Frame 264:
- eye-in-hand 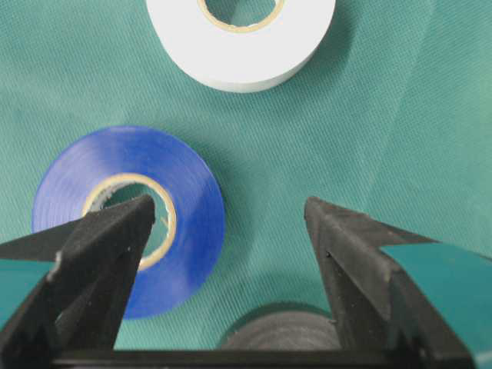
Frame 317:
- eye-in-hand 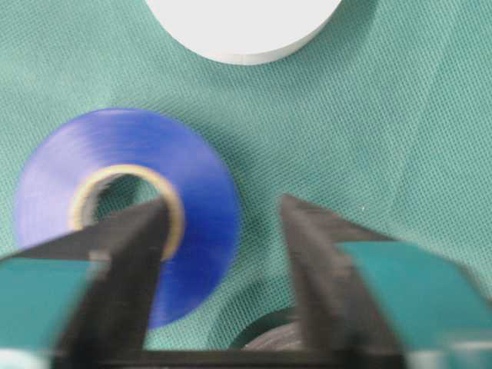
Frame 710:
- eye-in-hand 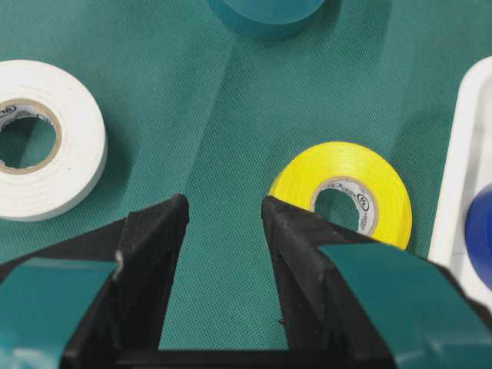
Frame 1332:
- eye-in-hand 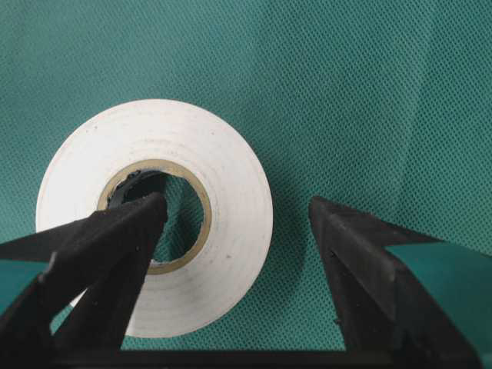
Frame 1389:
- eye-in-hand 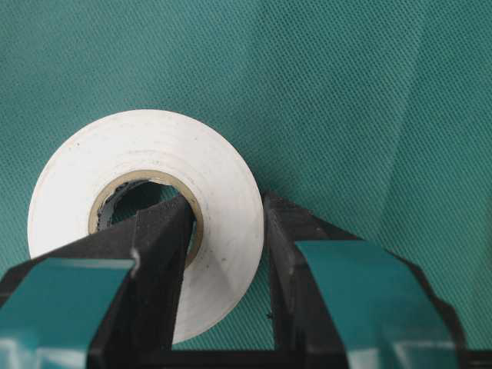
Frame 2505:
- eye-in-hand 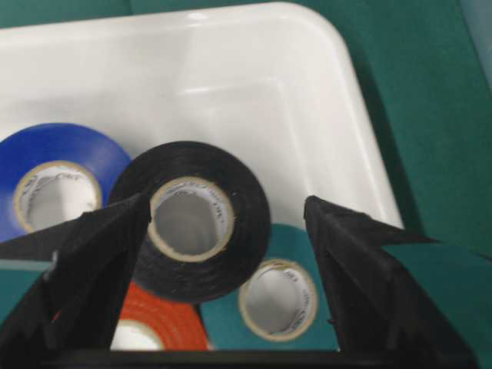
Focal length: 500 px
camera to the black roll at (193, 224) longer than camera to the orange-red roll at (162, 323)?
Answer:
yes
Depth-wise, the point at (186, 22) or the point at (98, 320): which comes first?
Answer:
The point at (98, 320) is nearer.
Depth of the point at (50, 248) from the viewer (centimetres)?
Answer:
Roughly 10.0cm from the viewpoint.
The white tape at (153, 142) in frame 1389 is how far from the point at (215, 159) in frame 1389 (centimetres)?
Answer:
I get 2.0cm.
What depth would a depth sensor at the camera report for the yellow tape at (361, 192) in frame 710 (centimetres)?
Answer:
26.4cm or so.
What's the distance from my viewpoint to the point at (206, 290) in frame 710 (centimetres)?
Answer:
Looks like 25.2cm.
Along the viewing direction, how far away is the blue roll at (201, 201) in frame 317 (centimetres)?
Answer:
Depth: 16.3cm.
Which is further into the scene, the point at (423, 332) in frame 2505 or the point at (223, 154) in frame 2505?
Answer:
I'd go with the point at (223, 154) in frame 2505.
